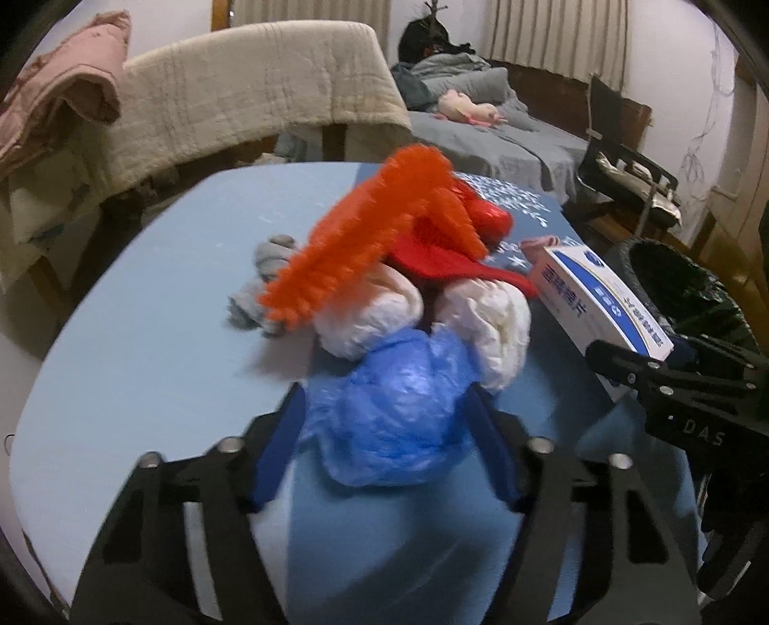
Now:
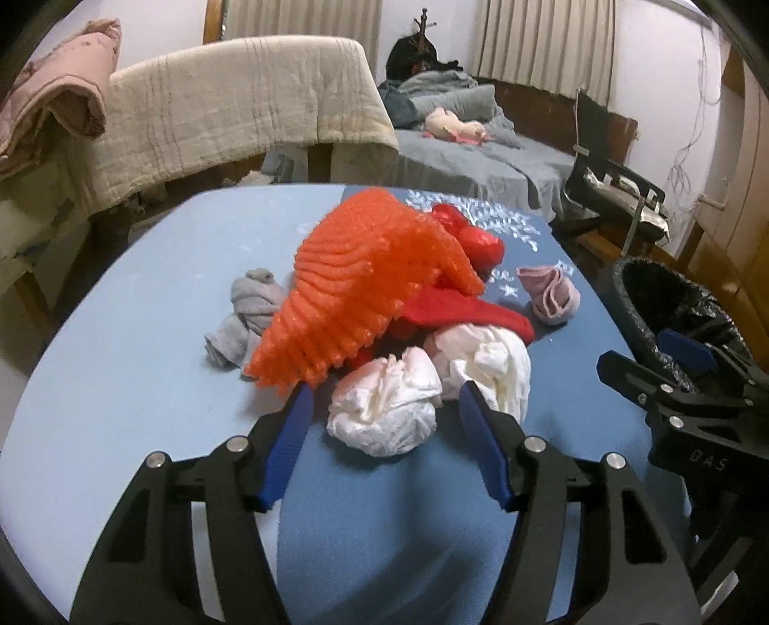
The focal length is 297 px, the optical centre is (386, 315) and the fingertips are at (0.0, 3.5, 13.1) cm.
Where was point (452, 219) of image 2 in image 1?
[463, 193]
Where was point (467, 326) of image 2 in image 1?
[473, 280]
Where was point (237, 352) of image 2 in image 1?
[260, 311]
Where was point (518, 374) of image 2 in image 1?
[518, 321]
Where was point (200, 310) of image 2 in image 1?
[223, 276]
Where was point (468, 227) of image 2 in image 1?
[477, 200]
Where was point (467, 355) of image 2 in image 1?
[472, 298]
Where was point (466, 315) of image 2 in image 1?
[473, 272]
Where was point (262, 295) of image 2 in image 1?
[285, 258]
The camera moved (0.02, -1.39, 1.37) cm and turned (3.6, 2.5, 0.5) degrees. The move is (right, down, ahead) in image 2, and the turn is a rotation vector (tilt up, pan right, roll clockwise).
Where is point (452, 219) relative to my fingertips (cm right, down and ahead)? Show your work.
Match in image 1: (463, 193)
Lens distortion: small
Corrected for the turn = (463, 193) rotated by (-3.6, -2.5, -0.5) degrees = (447, 215)
Disparity in x = 447 − 452 = -5 px, too small to triangulate
Depth by eye ≈ 26.2 cm
Right of the camera ≈ 6.1 cm
Down from the camera ≈ -9.0 cm
From the fingertips = (right, down, depth) − fingertips = (6.1, -9.0, 26.2) − (0.0, 3.5, 13.1) = (6.1, -12.5, 13.1) cm
Between the fingers? no
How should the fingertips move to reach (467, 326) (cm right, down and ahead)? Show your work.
Match in image 1: (473, 280)
Lens distortion: small
Corrected for the turn = (473, 280) rotated by (-3.6, -2.5, -0.5) degrees = (458, 298)
Disparity in y = 298 − 326 = -28 px
Pixels from centre = 298 − 315 = -17 px
Depth = (focal length × move down − pixels from centre × move ahead) / disparity = (297 × (-1.39) − (-17) × 1.37) / (-28) = (-412.83 − (-23.29)) / (-28) = -389.54 / (-28) = 13.9 cm
Right of the camera = (x − centre x) × depth / focal length = (467 − 386) × 13.9 / 297 = 3.8 cm
Down from the camera = (y − centre y) × depth / focal length = (326 − 315) × 13.9 / 297 = 0.5 cm
From the fingertips = (right, down, depth) − fingertips = (3.8, 0.5, 13.9) − (0.0, 3.5, 13.1) = (3.8, -3.0, 0.8) cm
Between the fingers? no
